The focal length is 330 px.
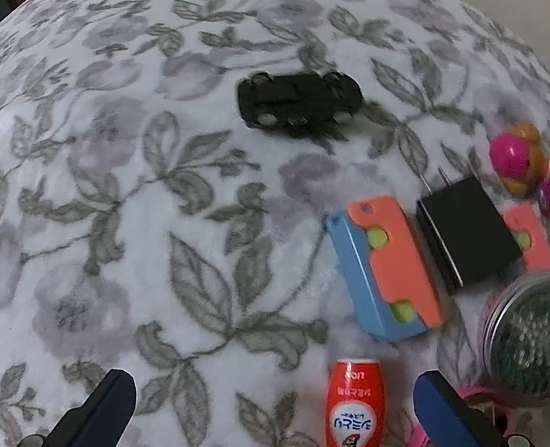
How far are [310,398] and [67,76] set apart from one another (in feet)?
1.064

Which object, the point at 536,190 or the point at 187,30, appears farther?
the point at 187,30

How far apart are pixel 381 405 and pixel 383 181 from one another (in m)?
0.123

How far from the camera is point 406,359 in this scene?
14.9 cm

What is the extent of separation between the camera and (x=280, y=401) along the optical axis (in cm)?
14.3

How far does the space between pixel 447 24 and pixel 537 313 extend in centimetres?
28.9

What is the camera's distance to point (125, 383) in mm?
94

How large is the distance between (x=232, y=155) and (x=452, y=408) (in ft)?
0.559

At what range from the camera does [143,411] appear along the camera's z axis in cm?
14.0

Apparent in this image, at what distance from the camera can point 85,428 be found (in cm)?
6.5

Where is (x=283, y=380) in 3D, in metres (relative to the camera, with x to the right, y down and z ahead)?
(0.004, 0.075, 0.147)

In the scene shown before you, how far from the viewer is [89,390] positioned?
0.472 feet

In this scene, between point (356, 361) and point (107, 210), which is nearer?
point (356, 361)

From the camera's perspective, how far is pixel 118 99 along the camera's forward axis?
0.716 feet

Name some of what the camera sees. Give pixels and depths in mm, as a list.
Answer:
- pink doll (538, 165): 161 mm
- blue-and-orange case (381, 268): 148 mm
- black toy chassis (300, 103): 186 mm
- small red bottle (352, 418): 123 mm
- black adapter (465, 236): 145 mm

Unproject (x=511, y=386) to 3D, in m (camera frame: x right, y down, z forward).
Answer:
(0.118, 0.074, 0.118)

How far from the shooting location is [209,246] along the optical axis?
17.5cm

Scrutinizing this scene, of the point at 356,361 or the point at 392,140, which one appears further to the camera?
the point at 392,140
